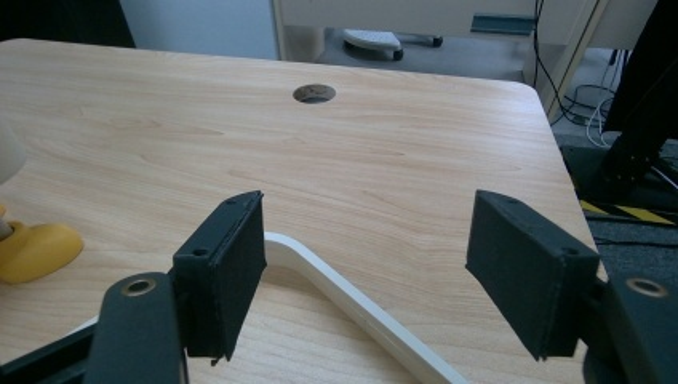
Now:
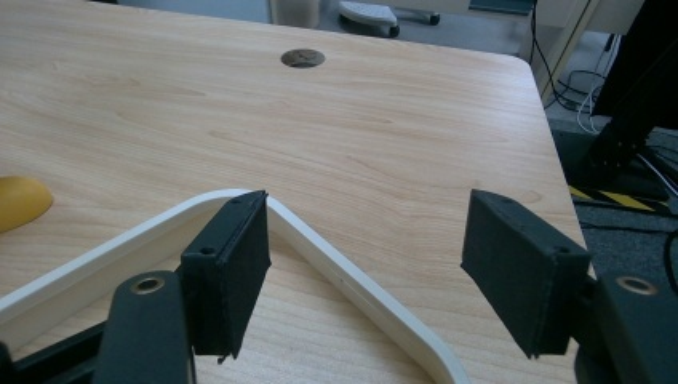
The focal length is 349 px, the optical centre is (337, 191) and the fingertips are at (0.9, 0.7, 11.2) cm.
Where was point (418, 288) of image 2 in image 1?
[440, 325]
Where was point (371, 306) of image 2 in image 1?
[396, 346]
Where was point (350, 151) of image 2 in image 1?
[366, 185]
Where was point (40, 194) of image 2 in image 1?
[71, 239]
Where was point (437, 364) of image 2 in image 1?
out of view
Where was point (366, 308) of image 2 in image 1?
[390, 346]
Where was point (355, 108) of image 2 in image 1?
[368, 141]
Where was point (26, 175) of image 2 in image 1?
[57, 220]
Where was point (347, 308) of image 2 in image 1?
[372, 347]
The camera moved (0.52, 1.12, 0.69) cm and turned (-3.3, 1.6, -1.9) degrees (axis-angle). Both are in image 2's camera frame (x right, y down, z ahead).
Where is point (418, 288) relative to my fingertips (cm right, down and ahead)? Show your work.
Same point in image 1: (440, 325)
Lens distortion: small
With the camera's turn undone = (440, 325) rotated by (3.3, -1.6, 1.9) degrees = (423, 305)
Disparity in y = 305 − 288 = 17 px
Pixels from centre = 305 − 191 = 114 px
Depth = (focal length × move down − pixels from centre × move ahead) ÷ disparity = (349 × 1.12 − 114 × 0.69) ÷ 17 = (390.88 − 78.66) ÷ 17 = 312.22 ÷ 17 = 18.4 cm
Right of the camera = (x − centre x) × depth ÷ focal length = (418 − 337) × 18.4 ÷ 349 = 4.3 cm
Down from the camera = (y − centre y) × depth ÷ focal length = (288 − 191) × 18.4 ÷ 349 = 5.1 cm
Offset = (right, down, depth) − fingertips = (4.3, 5.1, 18.4) − (0.9, 0.7, 11.2) = (3.4, 4.4, 7.2) cm
Between the fingers? no
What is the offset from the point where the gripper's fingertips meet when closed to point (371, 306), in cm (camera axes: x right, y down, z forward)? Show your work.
Same point in image 1: (396, 346)
Lens distortion: small
With the camera's turn undone = (396, 346) rotated by (3.3, -1.6, 1.9) degrees = (380, 324)
Disparity in y = 324 − 306 = 18 px
Pixels from centre = 324 − 191 = 133 px
Depth = (focal length × move down − pixels from centre × move ahead) ÷ disparity = (349 × 1.12 − 133 × 0.69) ÷ 18 = (390.88 − 91.77) ÷ 18 = 299.11 ÷ 18 = 16.6 cm
Right of the camera = (x − centre x) × depth ÷ focal length = (371 − 337) × 16.6 ÷ 349 = 1.6 cm
Down from the camera = (y − centre y) × depth ÷ focal length = (306 − 191) × 16.6 ÷ 349 = 5.5 cm
Offset = (right, down, depth) − fingertips = (1.6, 5.5, 16.6) − (0.9, 0.7, 11.2) = (0.7, 4.8, 5.4) cm
Between the fingers? no
